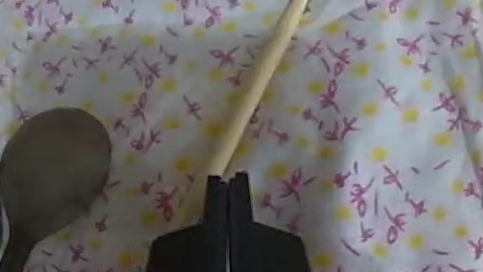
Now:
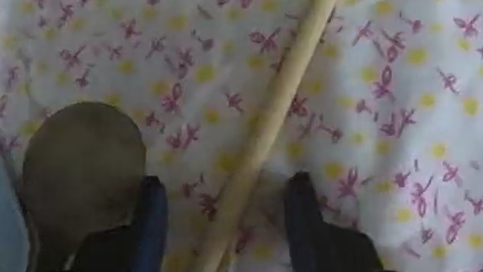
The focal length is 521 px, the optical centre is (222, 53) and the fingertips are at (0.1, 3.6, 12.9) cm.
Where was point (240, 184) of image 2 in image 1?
[196, 184]
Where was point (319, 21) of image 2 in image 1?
[281, 43]
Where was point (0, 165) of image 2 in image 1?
out of view
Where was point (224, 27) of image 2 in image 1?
[188, 44]
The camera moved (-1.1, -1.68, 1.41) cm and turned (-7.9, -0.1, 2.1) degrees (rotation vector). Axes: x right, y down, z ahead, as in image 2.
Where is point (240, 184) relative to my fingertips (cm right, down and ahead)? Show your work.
Same point in image 1: (196, 184)
Lens distortion: small
Without the rotation = (196, 184) rotated by (7.9, 0.1, -2.1) degrees = (201, 111)
Parallax in y = 111 - 184 = -73 px
Pixels from centre = 111 - 53 = 58 px
Depth = (focal length * move down - pixels from centre * move ahead) / parallax = (521 * (-1.68) - 58 * 1.41) / (-73) = (-875.28 - 81.78) / (-73) = -957.06 / (-73) = 13.1 cm
Right of the camera = (x - centre x) * depth / focal length = (240 - 222) * 13.1 / 521 = 0.5 cm
Down from the camera = (y - centre y) * depth / focal length = (184 - 53) * 13.1 / 521 = 3.3 cm
From the fingertips = (right, down, depth) - fingertips = (0.5, 3.3, 13.1) - (0.1, 3.6, 12.9) = (0.4, -0.3, 0.2) cm
Between the fingers? yes
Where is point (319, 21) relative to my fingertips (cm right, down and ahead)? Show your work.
Same point in image 1: (281, 43)
Lens distortion: small
Without the rotation = (281, 43) rotated by (7.9, 0.1, -2.1) degrees = (281, -32)
Parallax in y = -32 - 21 = -53 px
Pixels from centre = -32 - 53 = -85 px
Depth = (focal length * move down - pixels from centre * move ahead) / parallax = (521 * (-1.68) - (-85) * 1.41) / (-53) = (-875.28 - (-119.85)) / (-53) = -755.43 / (-53) = 14.3 cm
Right of the camera = (x - centre x) * depth / focal length = (319 - 222) * 14.3 / 521 = 2.7 cm
Down from the camera = (y - centre y) * depth / focal length = (21 - 53) * 14.3 / 521 = -0.9 cm
From the fingertips = (right, down, depth) - fingertips = (2.7, -0.9, 14.3) - (0.1, 3.6, 12.9) = (2.6, -4.5, 1.4) cm
Between the fingers? no
